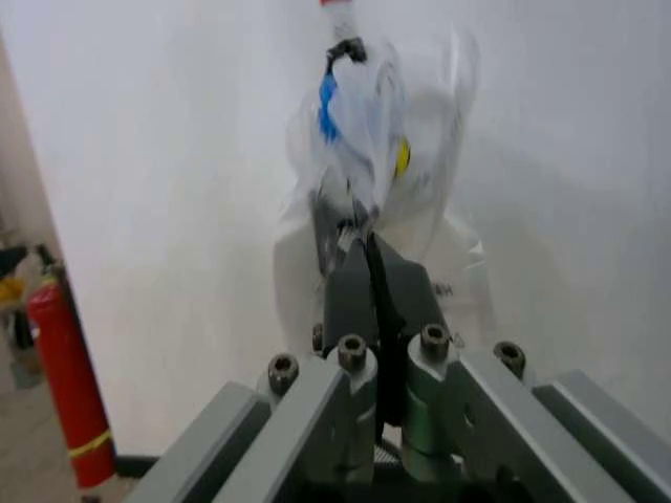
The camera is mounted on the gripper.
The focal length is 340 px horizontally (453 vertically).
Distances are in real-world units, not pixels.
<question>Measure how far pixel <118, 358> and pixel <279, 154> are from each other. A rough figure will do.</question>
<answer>about 59 cm</answer>
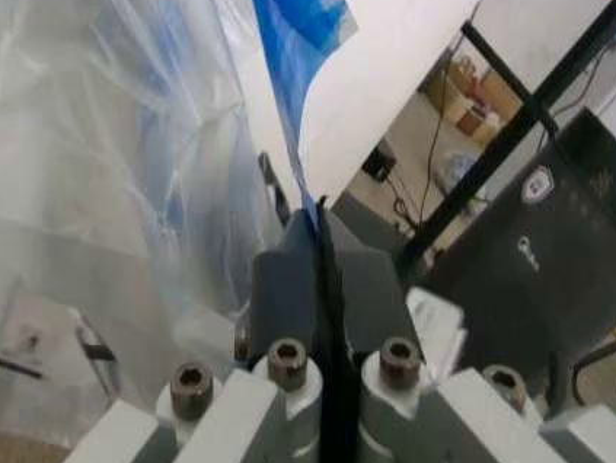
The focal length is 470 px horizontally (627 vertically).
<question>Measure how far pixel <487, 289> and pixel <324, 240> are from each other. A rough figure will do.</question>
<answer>about 64 cm</answer>
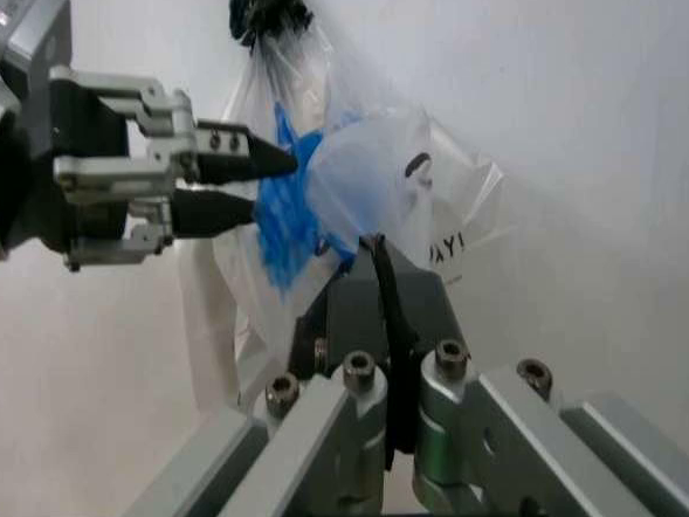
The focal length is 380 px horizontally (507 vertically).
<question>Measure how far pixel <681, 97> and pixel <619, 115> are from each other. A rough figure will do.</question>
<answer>about 5 cm</answer>
